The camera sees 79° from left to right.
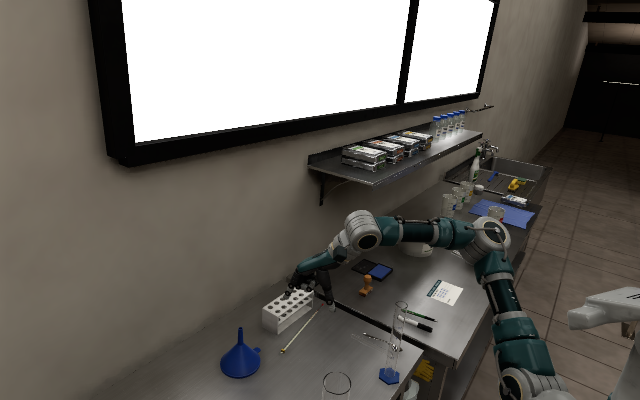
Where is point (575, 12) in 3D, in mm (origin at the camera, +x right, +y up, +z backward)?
(4690, 3442, -7196)

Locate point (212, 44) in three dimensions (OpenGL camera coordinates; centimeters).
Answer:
(-28.6, 41.4, -104.4)

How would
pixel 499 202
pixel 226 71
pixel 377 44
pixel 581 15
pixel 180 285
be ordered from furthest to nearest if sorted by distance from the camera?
1. pixel 581 15
2. pixel 499 202
3. pixel 377 44
4. pixel 180 285
5. pixel 226 71

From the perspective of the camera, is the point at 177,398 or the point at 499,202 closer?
the point at 177,398

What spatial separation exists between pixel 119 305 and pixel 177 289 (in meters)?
0.18

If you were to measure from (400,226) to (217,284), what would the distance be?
2.402 ft

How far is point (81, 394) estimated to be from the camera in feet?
3.35

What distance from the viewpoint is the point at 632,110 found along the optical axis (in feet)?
36.91

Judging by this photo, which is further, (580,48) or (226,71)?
(580,48)

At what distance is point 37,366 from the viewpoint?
908 mm

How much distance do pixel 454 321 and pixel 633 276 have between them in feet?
10.97

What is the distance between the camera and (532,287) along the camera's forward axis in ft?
10.97

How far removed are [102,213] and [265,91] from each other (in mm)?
602

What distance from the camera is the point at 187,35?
3.207ft

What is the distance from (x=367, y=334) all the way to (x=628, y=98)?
536.19 inches

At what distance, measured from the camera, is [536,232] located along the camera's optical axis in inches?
175.01

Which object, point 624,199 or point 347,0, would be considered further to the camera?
point 624,199

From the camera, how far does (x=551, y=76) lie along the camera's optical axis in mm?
6883

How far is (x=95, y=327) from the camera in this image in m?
1.00

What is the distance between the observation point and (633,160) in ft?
27.75

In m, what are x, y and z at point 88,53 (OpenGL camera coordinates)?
(-0.483, 0.306, -0.818)

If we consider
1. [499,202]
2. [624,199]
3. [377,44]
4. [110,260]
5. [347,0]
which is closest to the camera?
[110,260]

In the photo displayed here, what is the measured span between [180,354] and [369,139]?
1266 mm
